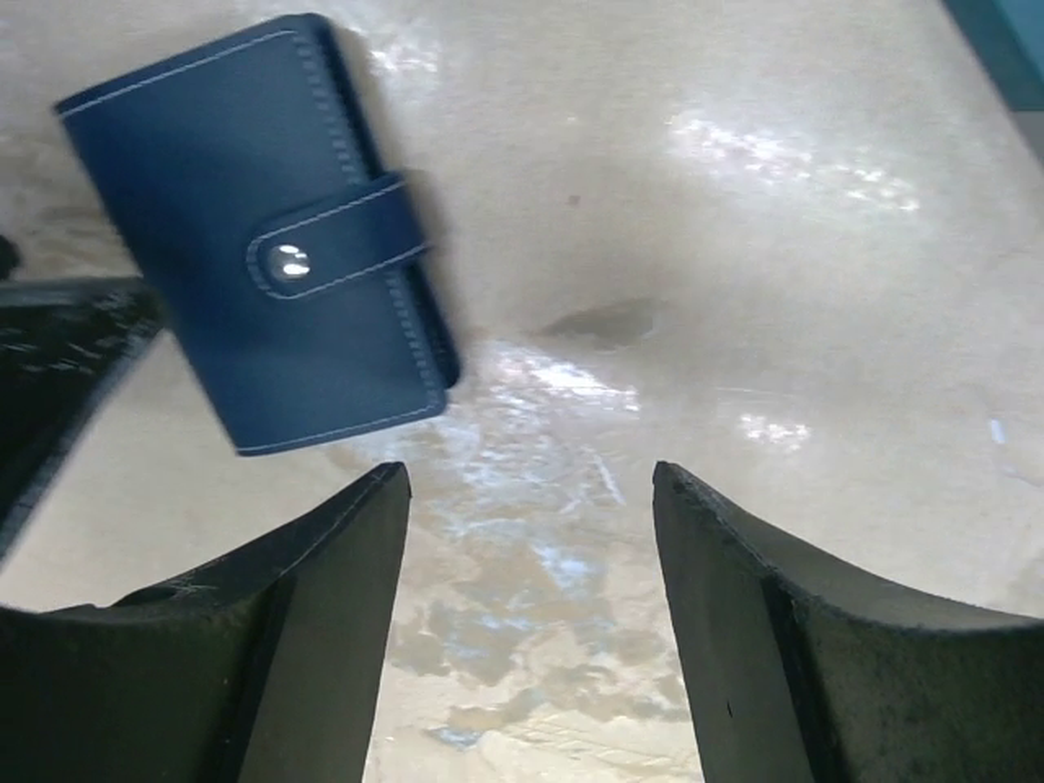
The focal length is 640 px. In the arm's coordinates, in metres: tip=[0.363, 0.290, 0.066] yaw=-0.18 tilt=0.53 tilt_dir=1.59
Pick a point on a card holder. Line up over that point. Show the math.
Card holder: pixel (252, 199)
Where the gripper would land: (549, 403)
Error right in the picture ≈ -0.072 m
Error up in the picture ≈ 0.060 m
Picture right, in the arm's axes = (cos(yaw), sin(yaw)) = (cos(-0.18), sin(-0.18)) = (0.984, -0.179)
Picture up, in the arm's axes = (-sin(yaw), cos(yaw)) = (0.179, 0.984)
Move = error right · picture right + error up · picture up = -0.072 · (0.984, -0.179) + 0.060 · (0.179, 0.984) = (-0.060, 0.072) m
Goal = tip + move = (0.363, 0.290) + (-0.060, 0.072) = (0.303, 0.362) m
Length of the move = √((-0.060)² + 0.072²) = 0.094 m
Lined up to begin with (within 0.02 m)? 0.094 ≥ 0.02, so no
